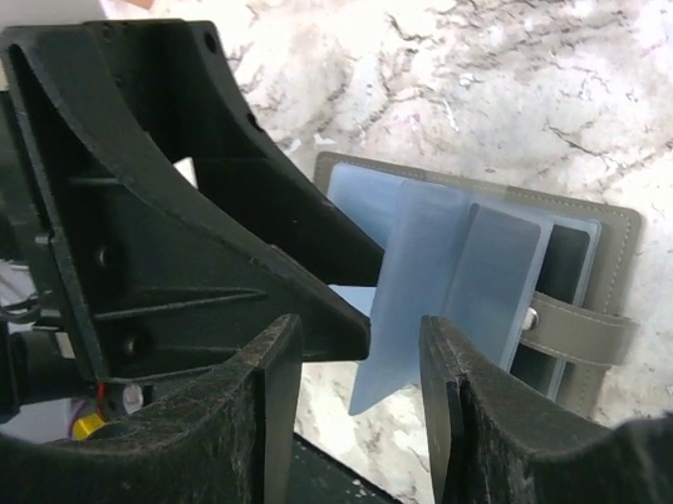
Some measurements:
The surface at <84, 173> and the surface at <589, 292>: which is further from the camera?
The surface at <589, 292>.
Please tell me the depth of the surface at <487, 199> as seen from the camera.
About 0.237 m.
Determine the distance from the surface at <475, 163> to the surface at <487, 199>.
About 0.023 m.
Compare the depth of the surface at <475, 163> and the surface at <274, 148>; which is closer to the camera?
The surface at <274, 148>.
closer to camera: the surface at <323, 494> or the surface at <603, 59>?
The surface at <603, 59>.
